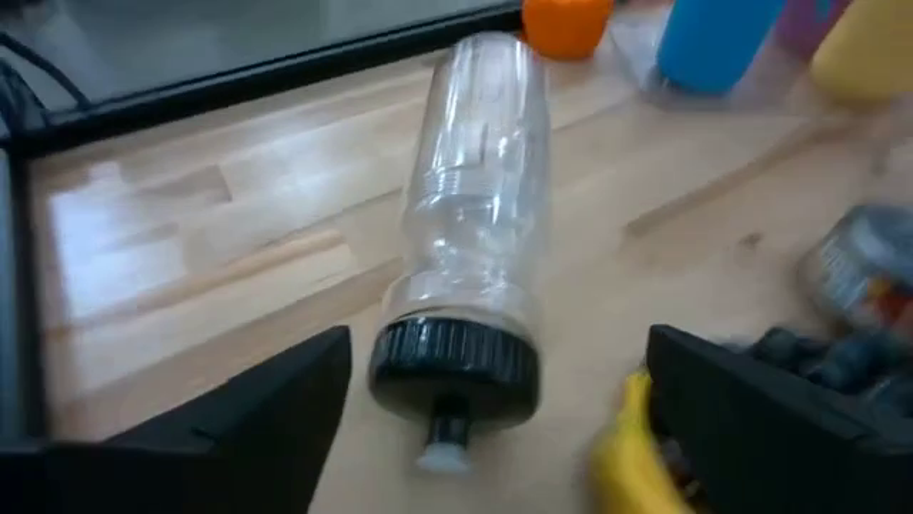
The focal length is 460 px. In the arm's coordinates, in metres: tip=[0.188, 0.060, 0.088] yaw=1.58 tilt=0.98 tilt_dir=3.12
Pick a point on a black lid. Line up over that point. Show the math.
Black lid: pixel (454, 369)
Spot straight below the gripper: (487, 402)
Error right in the picture ≈ -0.011 m
Error up in the picture ≈ 0.006 m
Picture right, in the arm's axes = (cos(yaw), sin(yaw)) = (cos(1.58), sin(1.58)) = (-0.009, 1.000)
Picture up, in the arm's axes = (-sin(yaw), cos(yaw)) = (-1.000, -0.009)
Move = error right × picture right + error up × picture up = -0.011 × (-0.009, 1.000) + 0.006 × (-1.000, -0.009) = (-0.006, -0.011) m
Target = tip + move = (0.188, 0.060) + (-0.006, -0.011) = (0.182, 0.049) m
Length of the move = √((-0.006)² + (-0.011)²) = 0.013 m
Lined up before moving (within 0.02 m)? 0.013 < 0.02, so yes
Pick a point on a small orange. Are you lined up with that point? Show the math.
Small orange: pixel (549, 26)
Spot straight below the gripper: (487, 402)
Error right in the picture ≈ 0.067 m
Error up in the picture ≈ 0.325 m
Picture right, in the arm's axes = (cos(yaw), sin(yaw)) = (cos(1.58), sin(1.58)) = (-0.009, 1.000)
Picture up, in the arm's axes = (-sin(yaw), cos(yaw)) = (-1.000, -0.009)
Move = error right × picture right + error up × picture up = 0.067 × (-0.009, 1.000) + 0.325 × (-1.000, -0.009) = (-0.326, 0.064) m
Target = tip + move = (0.188, 0.060) + (-0.326, 0.064) = (-0.138, 0.124) m
Length of the move = √((-0.326)² + 0.064²) = 0.332 m
Lined up (within 0.02 m)? 0.332 ≥ 0.02, so no
